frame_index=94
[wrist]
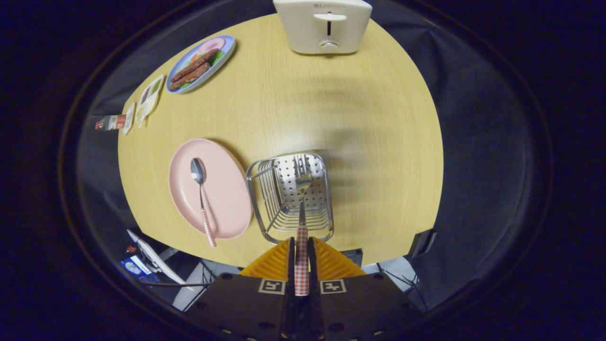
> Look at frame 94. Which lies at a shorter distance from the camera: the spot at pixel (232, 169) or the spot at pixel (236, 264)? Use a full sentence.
Between the spot at pixel (232, 169) and the spot at pixel (236, 264), the lens is nearest to the spot at pixel (232, 169).
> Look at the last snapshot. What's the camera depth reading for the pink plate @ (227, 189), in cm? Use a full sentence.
The image puts the pink plate @ (227, 189) at a depth of 23.4 centimetres.
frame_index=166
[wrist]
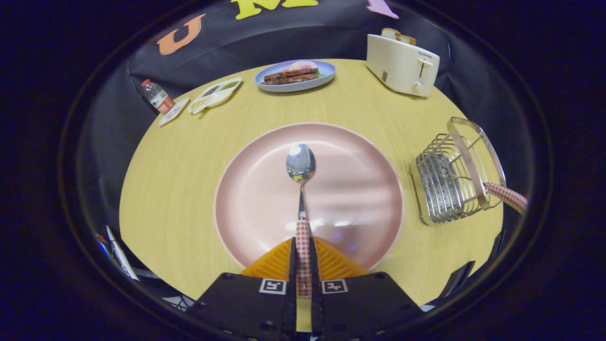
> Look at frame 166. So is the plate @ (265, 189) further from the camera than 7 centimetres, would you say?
yes
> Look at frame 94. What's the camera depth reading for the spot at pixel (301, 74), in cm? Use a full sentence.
The estimated depth of the spot at pixel (301, 74) from the camera is 20.0 centimetres.
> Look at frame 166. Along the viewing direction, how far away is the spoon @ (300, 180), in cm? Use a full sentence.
Along the camera's viewing axis, the spoon @ (300, 180) is 16.5 centimetres out.
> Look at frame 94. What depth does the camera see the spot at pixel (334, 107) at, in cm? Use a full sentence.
Relative to the camera, the spot at pixel (334, 107) sits at a depth of 21.0 centimetres.
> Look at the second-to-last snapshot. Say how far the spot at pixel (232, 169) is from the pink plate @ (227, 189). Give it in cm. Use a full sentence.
In the real scene, the spot at pixel (232, 169) and the pink plate @ (227, 189) are separated by 4.4 centimetres, point to point.
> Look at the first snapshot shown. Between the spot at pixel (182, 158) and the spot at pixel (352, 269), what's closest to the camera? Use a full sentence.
The spot at pixel (182, 158) and the spot at pixel (352, 269) differ in depth, and the closer of them is the spot at pixel (352, 269).
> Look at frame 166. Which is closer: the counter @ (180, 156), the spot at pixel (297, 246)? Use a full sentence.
Checking the counter @ (180, 156) against the spot at pixel (297, 246), the one with less depth is the spot at pixel (297, 246).
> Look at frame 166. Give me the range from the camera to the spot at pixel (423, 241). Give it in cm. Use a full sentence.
The spot at pixel (423, 241) appears at a camera distance of 11.9 centimetres.
